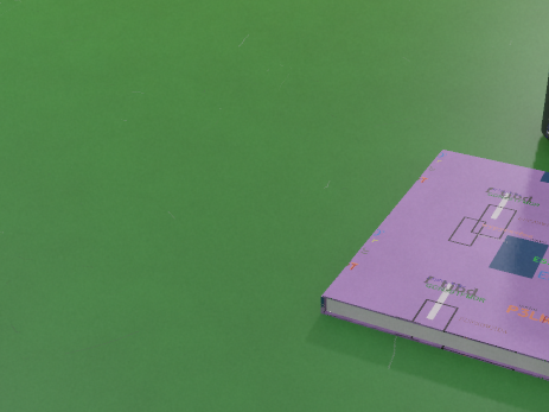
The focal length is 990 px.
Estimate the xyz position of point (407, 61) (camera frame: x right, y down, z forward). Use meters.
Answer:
(0.112, -0.122, 0.829)

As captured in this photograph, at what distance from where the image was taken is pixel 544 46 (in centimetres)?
85.8

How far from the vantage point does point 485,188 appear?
61.1 centimetres

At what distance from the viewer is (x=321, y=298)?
51.2 centimetres

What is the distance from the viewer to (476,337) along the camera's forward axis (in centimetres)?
47.9

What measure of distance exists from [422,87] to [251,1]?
0.257 m

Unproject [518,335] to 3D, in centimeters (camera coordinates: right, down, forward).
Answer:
(11.9, 6.3, 48.1)

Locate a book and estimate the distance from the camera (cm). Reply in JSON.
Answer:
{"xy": [491, 264], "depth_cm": 53.6}

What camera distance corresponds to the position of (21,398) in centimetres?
46.1

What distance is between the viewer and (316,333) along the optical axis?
0.502m

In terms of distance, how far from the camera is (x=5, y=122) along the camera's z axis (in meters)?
0.723

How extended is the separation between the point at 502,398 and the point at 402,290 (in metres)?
0.082

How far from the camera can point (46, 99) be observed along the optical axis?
0.761 metres
